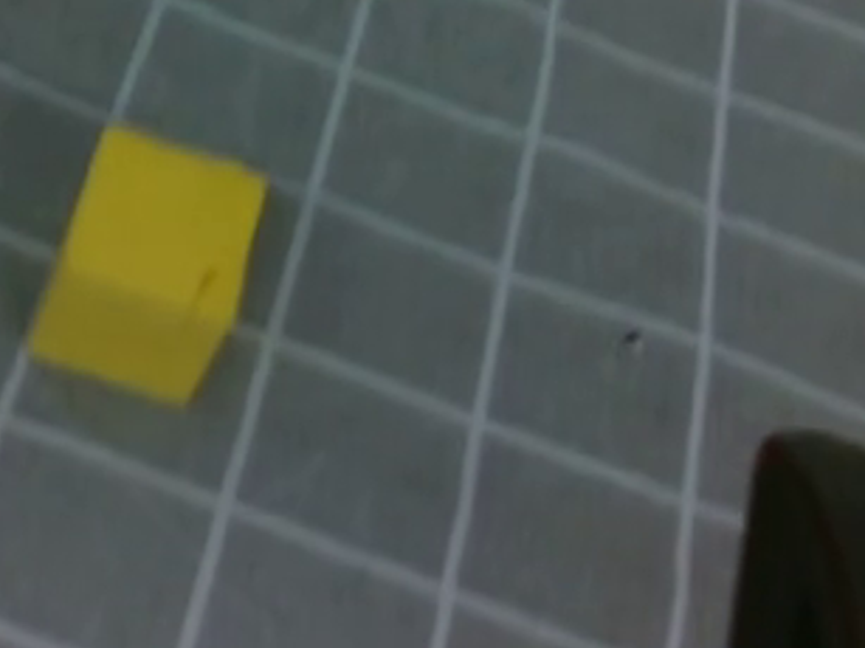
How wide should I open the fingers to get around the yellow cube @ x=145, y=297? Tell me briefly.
The estimated width of the yellow cube @ x=145, y=297 is 3.4 cm.
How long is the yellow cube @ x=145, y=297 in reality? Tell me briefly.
Measured along its longest side, the yellow cube @ x=145, y=297 is about 4.8 cm.
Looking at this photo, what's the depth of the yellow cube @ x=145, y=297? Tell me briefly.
The distance from the camera to the yellow cube @ x=145, y=297 is 31.7 cm.
